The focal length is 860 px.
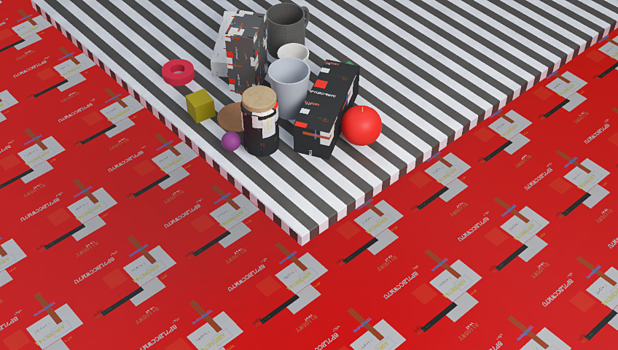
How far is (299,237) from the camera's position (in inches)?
63.16

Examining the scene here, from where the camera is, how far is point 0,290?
8.454ft

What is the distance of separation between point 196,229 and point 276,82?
3.639ft

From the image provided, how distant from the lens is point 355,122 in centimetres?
170.7

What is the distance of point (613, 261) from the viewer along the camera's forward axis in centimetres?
265.1

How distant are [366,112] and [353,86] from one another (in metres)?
0.104

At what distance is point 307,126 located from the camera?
66.50 inches

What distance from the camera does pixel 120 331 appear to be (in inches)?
97.54

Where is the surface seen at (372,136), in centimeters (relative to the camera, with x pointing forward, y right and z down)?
(171.7, 12.6, -7.6)

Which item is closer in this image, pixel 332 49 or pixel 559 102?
pixel 332 49

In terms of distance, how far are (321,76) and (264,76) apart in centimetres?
16.4

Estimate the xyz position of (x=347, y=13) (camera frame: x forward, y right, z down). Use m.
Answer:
(2.072, 0.094, -0.389)

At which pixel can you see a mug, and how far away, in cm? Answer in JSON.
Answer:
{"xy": [286, 32], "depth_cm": 189.3}

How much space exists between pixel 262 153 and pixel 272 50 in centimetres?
32.6

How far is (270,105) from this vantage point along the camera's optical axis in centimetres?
164.6

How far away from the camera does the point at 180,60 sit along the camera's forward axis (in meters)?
1.921

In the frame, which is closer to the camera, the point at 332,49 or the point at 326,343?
the point at 332,49

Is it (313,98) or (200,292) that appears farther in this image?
(200,292)
